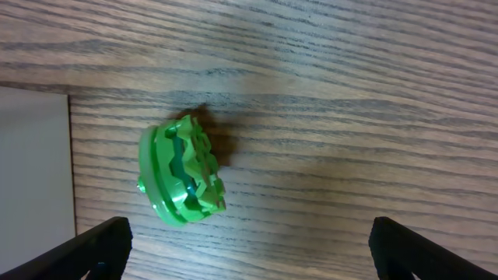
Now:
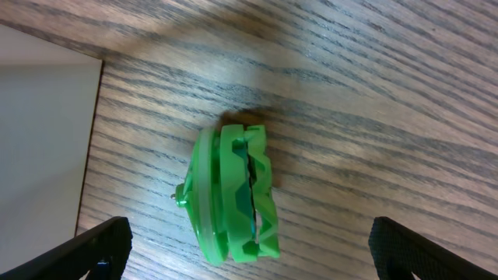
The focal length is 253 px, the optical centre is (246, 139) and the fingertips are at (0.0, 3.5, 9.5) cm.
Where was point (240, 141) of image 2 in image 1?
[172, 130]
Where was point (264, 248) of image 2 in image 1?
[203, 203]
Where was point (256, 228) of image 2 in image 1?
[192, 188]
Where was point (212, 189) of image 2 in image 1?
[154, 169]
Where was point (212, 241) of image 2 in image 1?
[165, 209]
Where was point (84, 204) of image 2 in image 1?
[78, 215]
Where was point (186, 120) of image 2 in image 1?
[142, 127]
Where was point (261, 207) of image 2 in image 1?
[190, 170]
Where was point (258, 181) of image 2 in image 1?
[185, 152]
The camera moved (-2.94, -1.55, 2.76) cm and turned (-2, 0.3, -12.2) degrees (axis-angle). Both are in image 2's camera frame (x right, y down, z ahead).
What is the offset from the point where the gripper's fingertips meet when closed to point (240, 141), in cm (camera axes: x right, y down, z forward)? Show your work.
In image 1: (172, 130)
Lens distortion: small
Without the rotation = (172, 130) rotated by (2, -0.3, 12.2) degrees = (175, 106)
Shift in x = 175 - 240 = -65 px
Pixels from centre = 175 - 246 = -71 px
Depth = (focal length · move right - pixels from centre · move ahead) / shift = (253 · (-2.94) - (-71) · 2.76) / (-65) = (-743.82 - (-195.96)) / (-65) = -547.86 / (-65) = 8.4 cm
Right of the camera = (x - centre x) · depth / focal length = (240 - 246) · 8.4 / 253 = -0.2 cm
Down from the camera = (y - centre y) · depth / focal length = (141 - 139) · 8.4 / 253 = 0.1 cm
Offset = (right, down, depth) - fingertips = (-0.2, 0.1, 8.4) - (0.0, 3.5, 9.5) = (-0.2, -3.4, -1.1) cm
Would the fingertips close on that exact spot? no
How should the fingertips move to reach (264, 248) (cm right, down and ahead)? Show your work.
In image 1: (203, 203)
Lens distortion: small
Without the rotation = (203, 203) rotated by (2, -0.3, 12.2) degrees = (190, 183)
Shift in x = 190 - 264 = -74 px
Pixels from centre = 190 - 246 = -56 px
Depth = (focal length · move right - pixels from centre · move ahead) / shift = (253 · (-2.94) - (-56) · 2.76) / (-74) = (-743.82 - (-154.56)) / (-74) = -589.26 / (-74) = 8.0 cm
Right of the camera = (x - centre x) · depth / focal length = (264 - 246) · 8.0 / 253 = 0.6 cm
Down from the camera = (y - centre y) · depth / focal length = (248 - 139) · 8.0 / 253 = 3.4 cm
Offset = (right, down, depth) - fingertips = (0.6, 3.4, 8.0) - (0.0, 3.5, 9.5) = (0.6, -0.1, -1.5) cm
Would the fingertips close on that exact spot? yes
